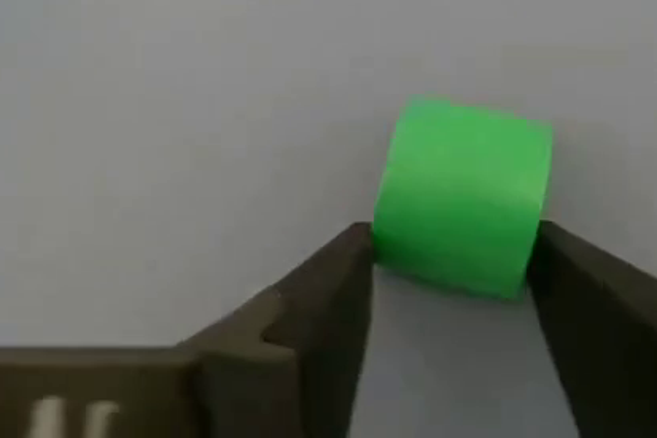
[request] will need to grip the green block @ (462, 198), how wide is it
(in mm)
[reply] about 29 millimetres
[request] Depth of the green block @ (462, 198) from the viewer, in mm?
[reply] about 92 millimetres
